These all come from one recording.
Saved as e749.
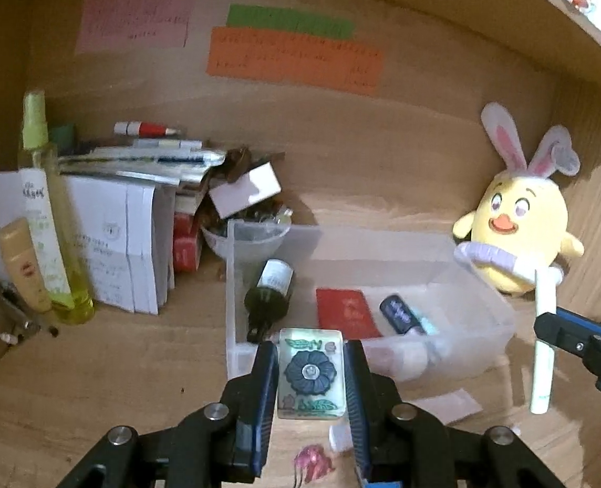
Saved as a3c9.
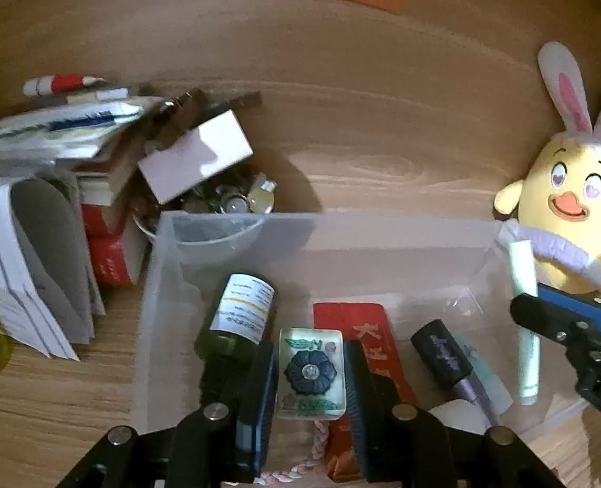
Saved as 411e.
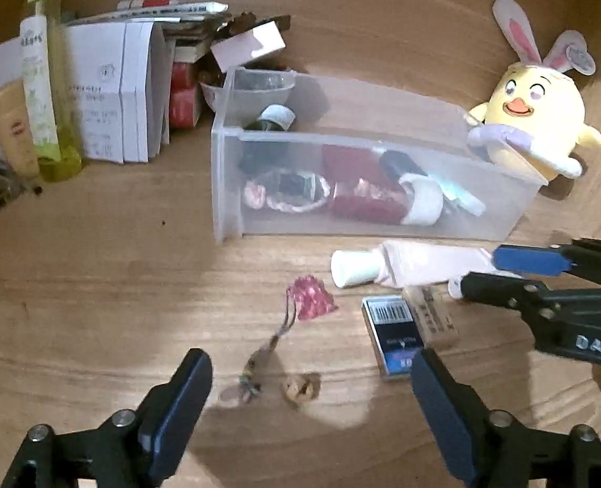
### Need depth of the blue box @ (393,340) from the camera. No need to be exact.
16 cm.

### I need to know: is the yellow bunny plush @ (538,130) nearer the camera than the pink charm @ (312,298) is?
No.

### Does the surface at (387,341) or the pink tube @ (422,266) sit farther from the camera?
The pink tube @ (422,266).

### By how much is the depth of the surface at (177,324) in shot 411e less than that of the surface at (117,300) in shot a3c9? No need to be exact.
6 cm.

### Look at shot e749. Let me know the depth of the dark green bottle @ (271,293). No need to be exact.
28 cm.

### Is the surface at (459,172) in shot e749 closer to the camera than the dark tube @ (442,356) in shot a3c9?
No.

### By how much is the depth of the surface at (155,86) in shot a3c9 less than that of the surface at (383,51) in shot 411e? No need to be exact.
14 cm.

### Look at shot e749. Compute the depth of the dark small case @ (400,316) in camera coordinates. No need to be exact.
30 cm.

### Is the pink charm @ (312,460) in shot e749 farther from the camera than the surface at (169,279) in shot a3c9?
Yes.

